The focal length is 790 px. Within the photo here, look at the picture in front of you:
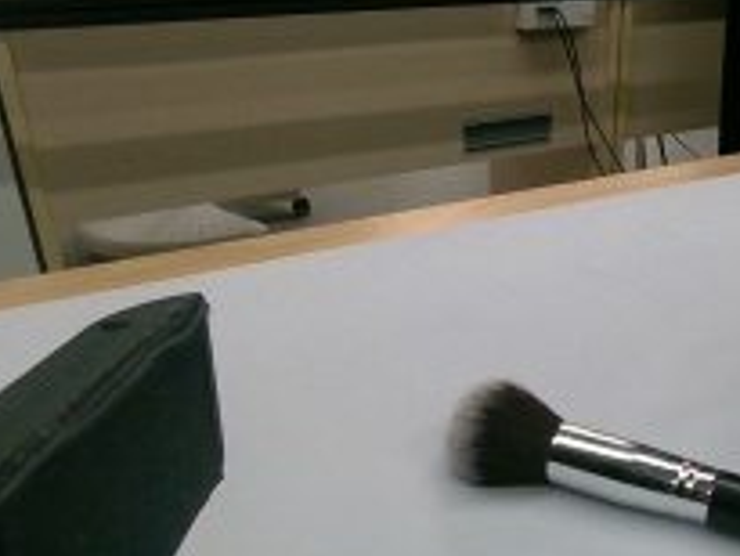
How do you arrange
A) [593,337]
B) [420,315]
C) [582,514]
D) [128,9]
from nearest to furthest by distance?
[582,514]
[593,337]
[420,315]
[128,9]

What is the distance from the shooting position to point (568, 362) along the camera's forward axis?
1.046 feet

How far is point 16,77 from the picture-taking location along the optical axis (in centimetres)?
130.6

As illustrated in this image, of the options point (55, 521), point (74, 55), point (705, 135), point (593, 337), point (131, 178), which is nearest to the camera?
point (55, 521)

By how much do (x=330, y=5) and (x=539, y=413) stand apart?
3.137 feet

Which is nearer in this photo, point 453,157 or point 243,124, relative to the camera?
point 243,124

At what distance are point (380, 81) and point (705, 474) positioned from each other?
4.386ft

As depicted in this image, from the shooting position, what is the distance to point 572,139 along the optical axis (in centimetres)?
166.5

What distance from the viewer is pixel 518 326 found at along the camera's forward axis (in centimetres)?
35.1

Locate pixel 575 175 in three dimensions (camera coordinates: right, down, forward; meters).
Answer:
(0.482, -0.241, 1.781)

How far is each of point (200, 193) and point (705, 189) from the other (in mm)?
1100

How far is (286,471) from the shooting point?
271mm

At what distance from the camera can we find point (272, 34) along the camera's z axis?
1.39 m

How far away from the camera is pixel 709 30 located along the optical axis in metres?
1.64

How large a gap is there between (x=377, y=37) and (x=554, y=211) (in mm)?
1041

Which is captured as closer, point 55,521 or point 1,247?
point 55,521

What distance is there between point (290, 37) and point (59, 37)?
1.167 feet

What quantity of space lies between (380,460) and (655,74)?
1588 mm

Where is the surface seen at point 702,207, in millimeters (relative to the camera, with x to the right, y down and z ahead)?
(214, -46, 478)

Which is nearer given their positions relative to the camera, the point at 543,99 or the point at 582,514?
the point at 582,514

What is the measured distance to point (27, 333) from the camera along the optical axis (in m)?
0.38

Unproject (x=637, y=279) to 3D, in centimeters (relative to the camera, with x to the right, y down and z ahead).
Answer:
(13.7, 0.1, 38.7)

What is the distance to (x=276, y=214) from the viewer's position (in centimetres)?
222.9
